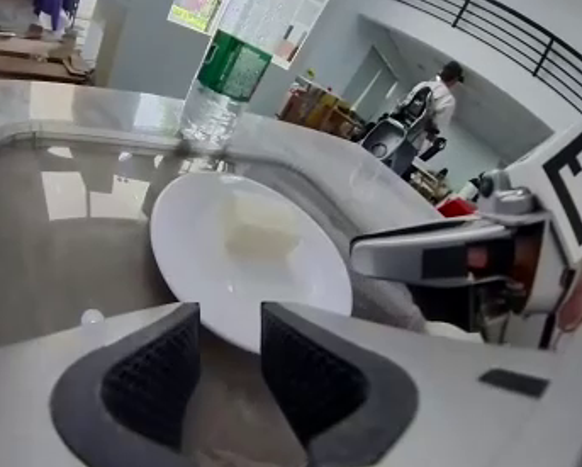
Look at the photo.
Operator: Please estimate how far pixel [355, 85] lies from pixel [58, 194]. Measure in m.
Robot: Just about 6.495 m.
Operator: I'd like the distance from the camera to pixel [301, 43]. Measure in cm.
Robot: 230.6 cm from the camera.
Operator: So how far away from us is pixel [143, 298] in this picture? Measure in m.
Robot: It's 0.118 m away.
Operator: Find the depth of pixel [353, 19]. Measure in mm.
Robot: I'd say 3699 mm.
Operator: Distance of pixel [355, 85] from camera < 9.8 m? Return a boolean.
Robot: True
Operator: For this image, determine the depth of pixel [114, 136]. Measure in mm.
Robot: Roughly 175 mm.
